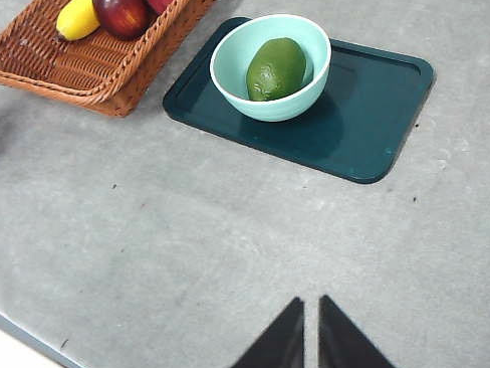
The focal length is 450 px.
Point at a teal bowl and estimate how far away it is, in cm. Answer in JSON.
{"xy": [236, 55], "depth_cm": 46.4}
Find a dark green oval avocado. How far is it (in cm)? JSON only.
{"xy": [274, 69], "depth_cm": 43.8}
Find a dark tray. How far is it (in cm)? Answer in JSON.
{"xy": [372, 114], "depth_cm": 45.9}
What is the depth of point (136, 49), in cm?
46.4
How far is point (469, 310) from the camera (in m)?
0.35
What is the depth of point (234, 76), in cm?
46.0
